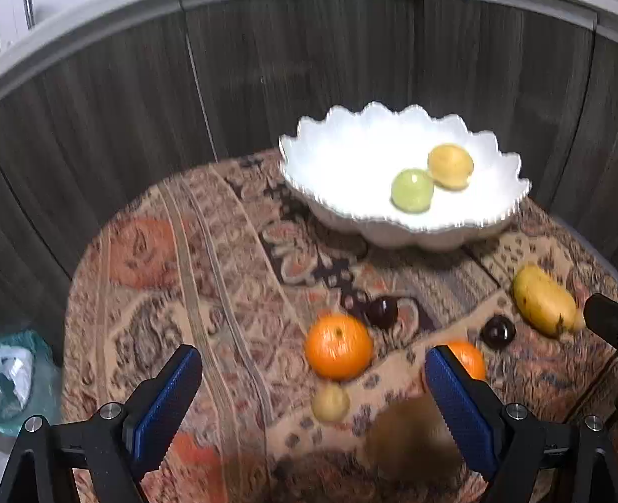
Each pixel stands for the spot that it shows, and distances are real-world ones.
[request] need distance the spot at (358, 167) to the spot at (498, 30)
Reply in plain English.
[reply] Close to 34.3 cm.
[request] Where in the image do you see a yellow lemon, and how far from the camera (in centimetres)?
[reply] (451, 166), 32.3 cm
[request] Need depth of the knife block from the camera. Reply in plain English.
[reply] I don't see any knife block in this image.
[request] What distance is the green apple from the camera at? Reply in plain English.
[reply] Roughly 30.6 cm.
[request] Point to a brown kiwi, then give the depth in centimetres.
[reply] (410, 440), 13.6 cm
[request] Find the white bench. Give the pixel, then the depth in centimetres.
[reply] I don't see a white bench.
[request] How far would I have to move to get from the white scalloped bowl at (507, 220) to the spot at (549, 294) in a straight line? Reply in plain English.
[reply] 7.6 cm or so.
